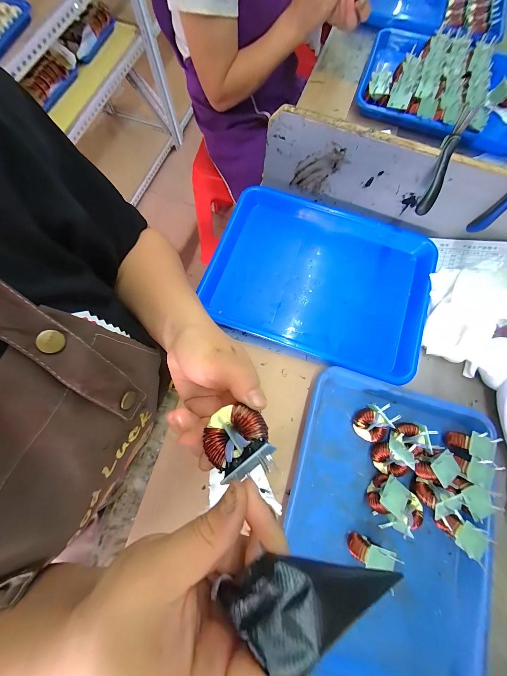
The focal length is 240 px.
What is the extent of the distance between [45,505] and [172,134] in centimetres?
172.7

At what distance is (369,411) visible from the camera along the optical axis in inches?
12.66

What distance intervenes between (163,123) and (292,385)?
1.635 metres

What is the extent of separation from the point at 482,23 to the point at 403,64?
251mm

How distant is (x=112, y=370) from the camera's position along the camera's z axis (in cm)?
18.9

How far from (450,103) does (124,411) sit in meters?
0.714

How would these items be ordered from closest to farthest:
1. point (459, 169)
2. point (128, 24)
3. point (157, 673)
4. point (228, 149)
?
point (157, 673)
point (459, 169)
point (228, 149)
point (128, 24)

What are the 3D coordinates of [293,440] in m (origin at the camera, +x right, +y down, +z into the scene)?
(0.055, 0.139, 0.325)

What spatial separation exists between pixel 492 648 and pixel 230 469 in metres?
0.437

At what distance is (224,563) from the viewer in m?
0.129

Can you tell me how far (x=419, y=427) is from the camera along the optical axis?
1.041ft

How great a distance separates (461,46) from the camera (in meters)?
0.476

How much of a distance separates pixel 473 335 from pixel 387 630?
0.385 metres

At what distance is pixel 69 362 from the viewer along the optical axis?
6.67 inches

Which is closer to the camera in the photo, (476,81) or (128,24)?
(476,81)

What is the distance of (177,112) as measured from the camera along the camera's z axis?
124.7 centimetres

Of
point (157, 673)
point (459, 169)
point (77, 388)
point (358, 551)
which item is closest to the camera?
point (157, 673)

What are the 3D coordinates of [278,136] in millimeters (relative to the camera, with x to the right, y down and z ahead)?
(36, -292, 349)

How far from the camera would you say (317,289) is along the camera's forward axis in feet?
1.285

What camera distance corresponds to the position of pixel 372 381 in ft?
1.070

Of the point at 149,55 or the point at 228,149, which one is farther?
the point at 149,55

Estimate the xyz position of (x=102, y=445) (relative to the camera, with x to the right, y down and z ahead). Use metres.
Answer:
(-0.126, 0.089, 0.200)

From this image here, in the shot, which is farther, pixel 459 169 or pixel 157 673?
pixel 459 169
